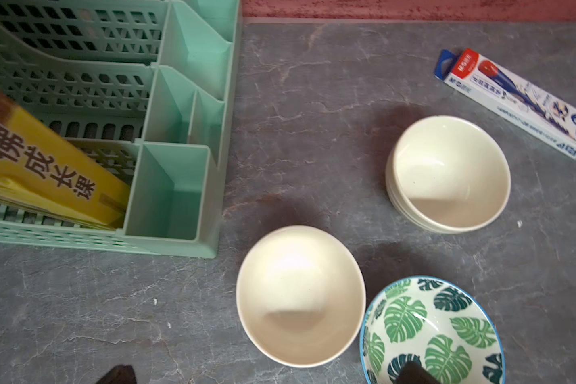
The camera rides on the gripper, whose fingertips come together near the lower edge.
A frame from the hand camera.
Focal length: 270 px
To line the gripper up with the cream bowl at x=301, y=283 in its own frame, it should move 1.6 inches right and 4.0 inches down.
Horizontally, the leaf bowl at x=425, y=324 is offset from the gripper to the right.
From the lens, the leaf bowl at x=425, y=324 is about 11.2 inches away.
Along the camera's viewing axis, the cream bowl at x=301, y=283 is 11.6 inches out.
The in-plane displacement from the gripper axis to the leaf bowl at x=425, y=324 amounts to 6.6 inches right and 5.1 inches down.
